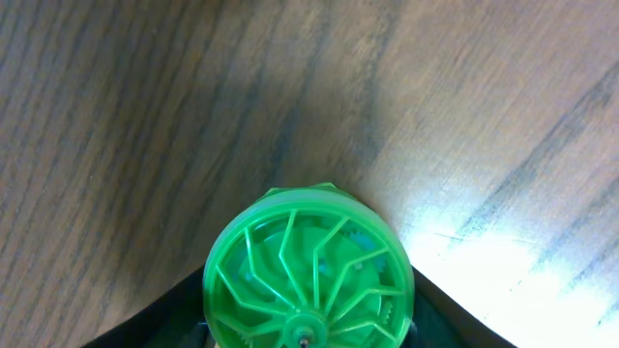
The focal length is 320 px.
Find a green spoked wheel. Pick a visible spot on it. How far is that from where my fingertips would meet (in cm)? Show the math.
Where the fingertips would meet: at (306, 288), depth ≈ 9.5 cm
Green spoked wheel: at (308, 284), depth ≈ 7.1 cm
Forward = object depth − fingertip depth = 7.1 − 9.5 = -2.4 cm
Right of the fingertips ≈ 0.1 cm
Down from the fingertips ≈ -0.9 cm
Total distance = √(forward² + right² + down²) = √((-2.4)² + 0.1² + (-0.9)²) = 2.6 cm
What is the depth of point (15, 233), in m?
0.100
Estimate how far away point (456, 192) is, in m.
0.092
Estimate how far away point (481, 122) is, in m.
0.089
